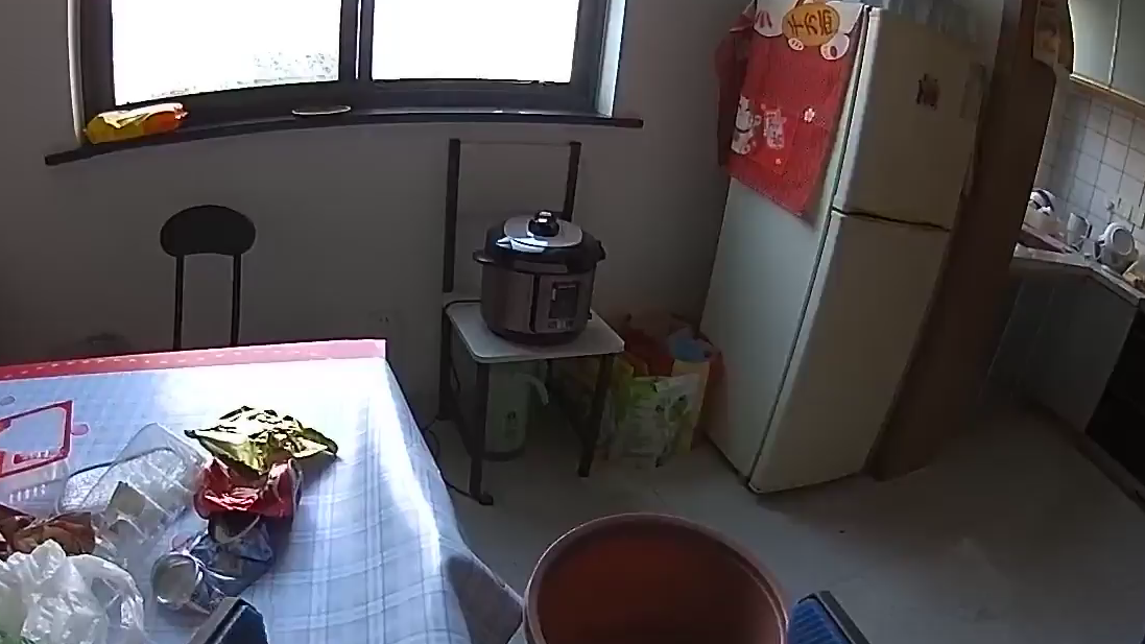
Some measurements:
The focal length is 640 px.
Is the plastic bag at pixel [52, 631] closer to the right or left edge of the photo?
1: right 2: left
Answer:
2
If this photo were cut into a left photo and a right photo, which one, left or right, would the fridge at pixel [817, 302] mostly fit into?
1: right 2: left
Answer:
1
